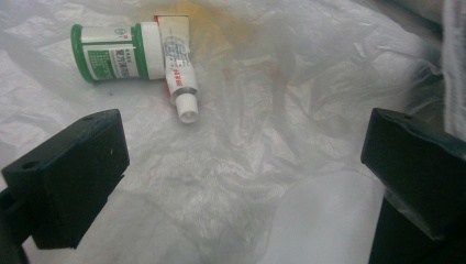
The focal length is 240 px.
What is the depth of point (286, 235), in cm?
14.1
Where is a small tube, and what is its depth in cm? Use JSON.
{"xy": [174, 24], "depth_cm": 22.2}
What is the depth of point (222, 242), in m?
0.133
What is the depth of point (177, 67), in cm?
18.3
